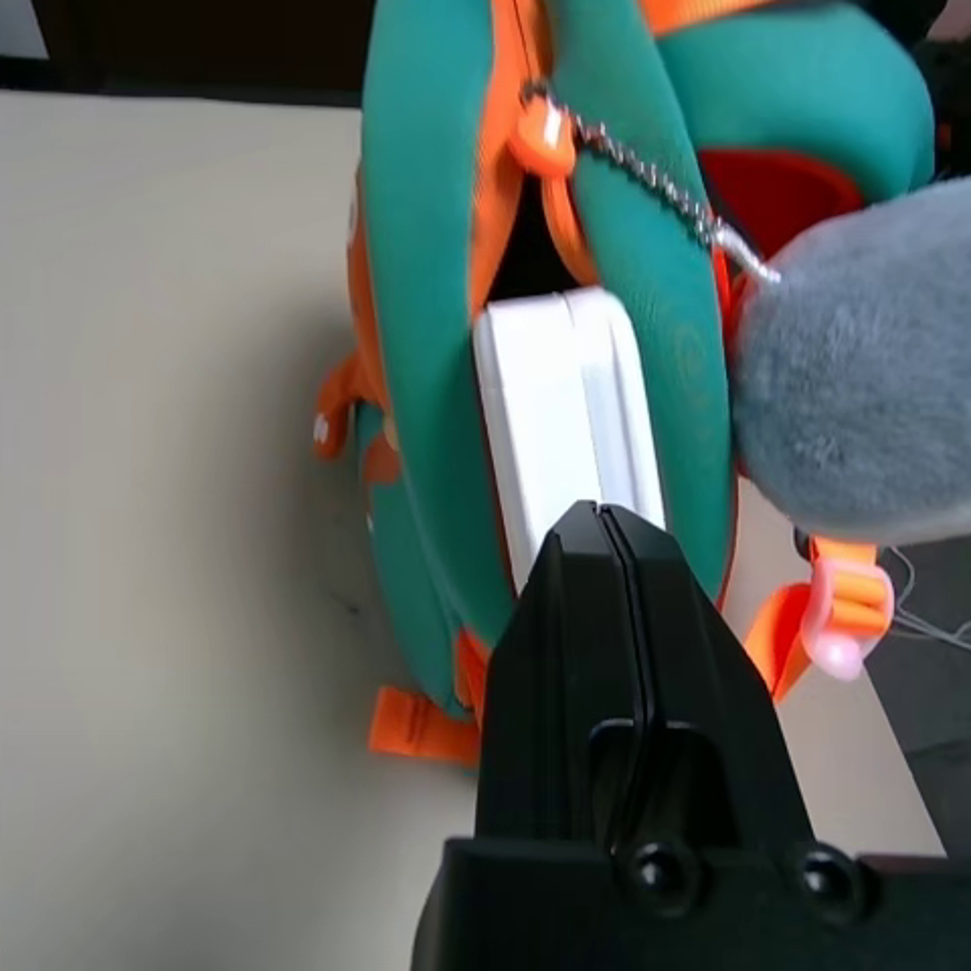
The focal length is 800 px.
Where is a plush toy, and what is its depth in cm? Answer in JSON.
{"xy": [953, 363], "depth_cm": 15.0}
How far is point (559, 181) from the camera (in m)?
0.163
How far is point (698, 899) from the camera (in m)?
0.059
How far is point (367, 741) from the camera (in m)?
0.295
